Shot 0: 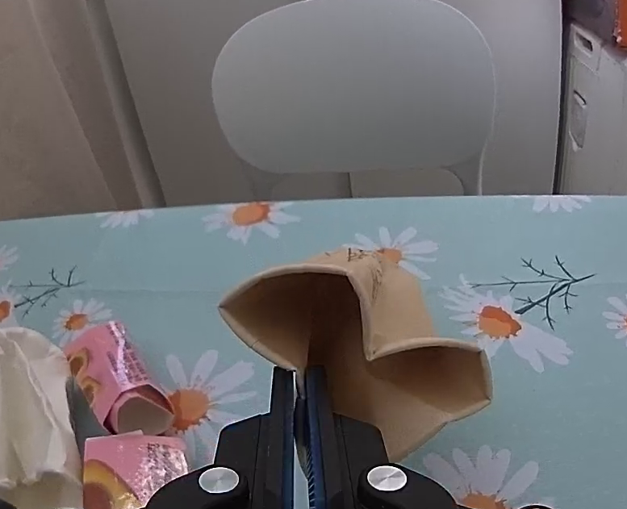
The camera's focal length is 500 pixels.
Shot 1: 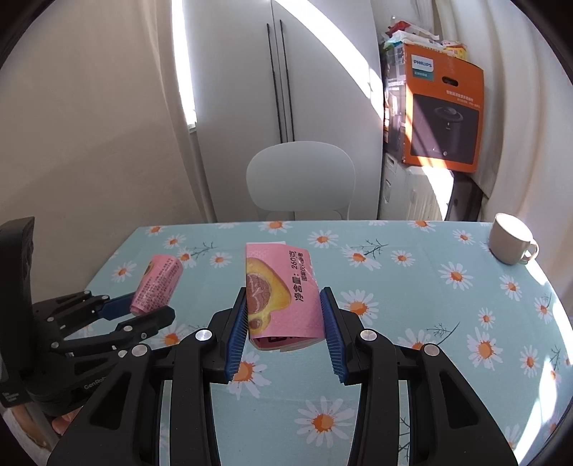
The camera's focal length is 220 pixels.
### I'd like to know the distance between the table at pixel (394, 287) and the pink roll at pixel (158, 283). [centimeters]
28.8 cm

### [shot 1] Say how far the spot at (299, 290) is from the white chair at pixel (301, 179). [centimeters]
72.4 cm

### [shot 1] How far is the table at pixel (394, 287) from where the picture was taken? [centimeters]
27.6 cm

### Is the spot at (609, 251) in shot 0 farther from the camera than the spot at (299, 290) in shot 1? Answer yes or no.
yes

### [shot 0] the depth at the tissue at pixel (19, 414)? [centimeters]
16.6 cm

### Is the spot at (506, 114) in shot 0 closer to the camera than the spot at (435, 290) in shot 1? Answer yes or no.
no

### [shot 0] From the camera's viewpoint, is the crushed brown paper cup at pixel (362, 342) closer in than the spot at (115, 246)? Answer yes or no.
yes

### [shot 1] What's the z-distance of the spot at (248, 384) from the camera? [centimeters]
19.3 cm

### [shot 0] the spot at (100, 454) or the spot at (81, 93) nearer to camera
the spot at (100, 454)

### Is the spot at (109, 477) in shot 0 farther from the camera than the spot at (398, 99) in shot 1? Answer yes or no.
no

